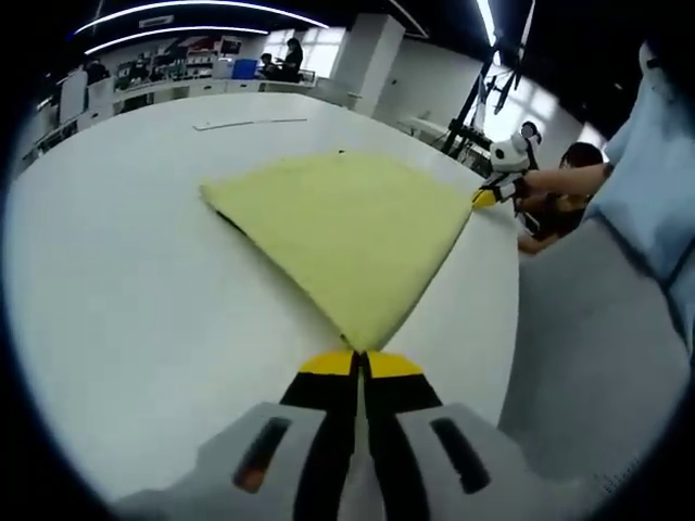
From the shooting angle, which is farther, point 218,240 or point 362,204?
point 362,204

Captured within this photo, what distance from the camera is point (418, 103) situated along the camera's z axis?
3916mm

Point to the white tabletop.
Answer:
(119, 282)

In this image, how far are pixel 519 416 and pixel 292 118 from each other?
2.166 ft

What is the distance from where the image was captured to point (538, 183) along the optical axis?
1.111 ft

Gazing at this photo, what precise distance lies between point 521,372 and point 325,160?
351 mm

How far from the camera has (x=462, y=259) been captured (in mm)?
238

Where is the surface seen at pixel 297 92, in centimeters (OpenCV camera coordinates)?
(-77.2, -207.4, 231.7)

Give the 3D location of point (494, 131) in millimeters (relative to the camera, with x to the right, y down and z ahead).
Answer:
(2692, -2411, 3410)

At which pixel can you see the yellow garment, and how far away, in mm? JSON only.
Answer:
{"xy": [348, 233], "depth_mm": 199}

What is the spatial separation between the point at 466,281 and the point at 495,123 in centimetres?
481.5

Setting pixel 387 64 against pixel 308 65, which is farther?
pixel 308 65

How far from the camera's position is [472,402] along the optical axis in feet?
0.38

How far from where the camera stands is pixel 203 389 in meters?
0.08

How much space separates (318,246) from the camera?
0.583 feet

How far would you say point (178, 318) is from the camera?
105mm

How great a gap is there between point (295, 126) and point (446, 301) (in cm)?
45.8

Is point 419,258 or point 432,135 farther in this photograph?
point 432,135

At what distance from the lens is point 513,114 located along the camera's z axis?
3048 millimetres
